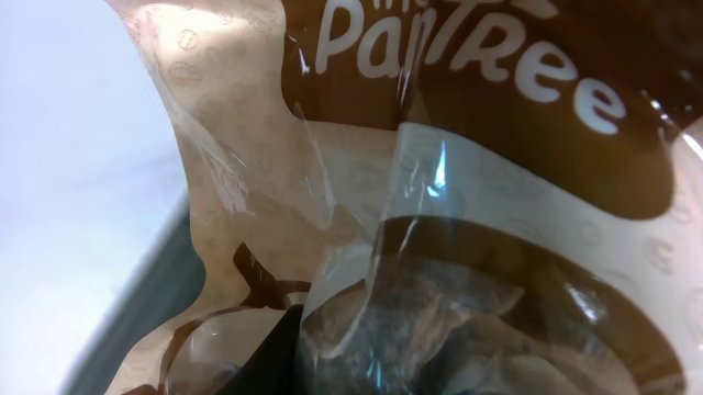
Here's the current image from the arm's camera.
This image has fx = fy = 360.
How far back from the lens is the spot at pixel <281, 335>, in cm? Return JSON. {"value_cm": 7.4}
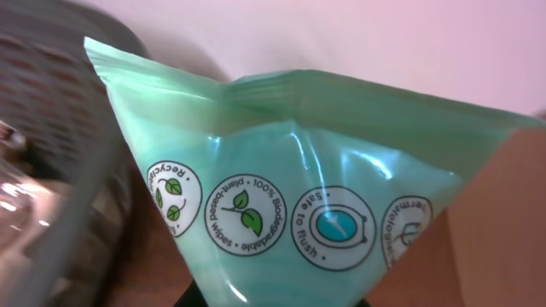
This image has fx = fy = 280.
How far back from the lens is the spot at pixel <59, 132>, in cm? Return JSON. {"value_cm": 30.6}
